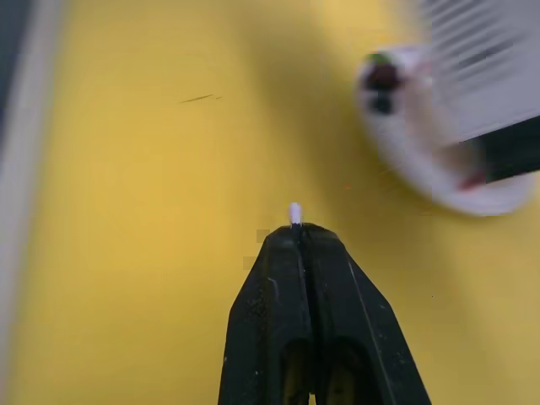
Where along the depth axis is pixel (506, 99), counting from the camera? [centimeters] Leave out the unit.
13.7
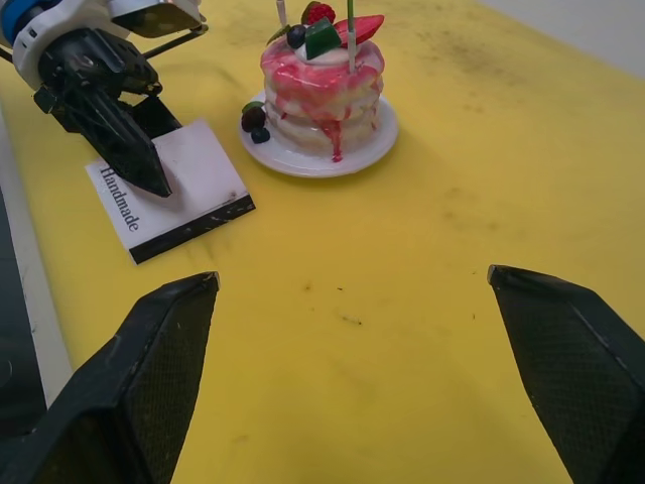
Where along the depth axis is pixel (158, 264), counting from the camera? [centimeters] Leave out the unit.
23.7
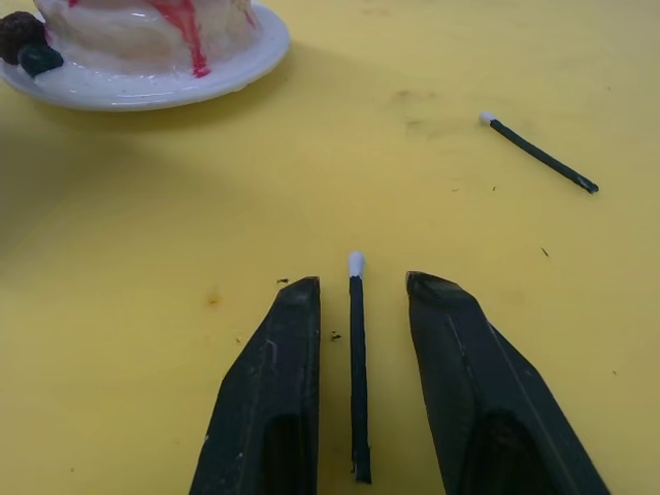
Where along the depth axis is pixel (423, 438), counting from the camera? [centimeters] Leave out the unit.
8.1
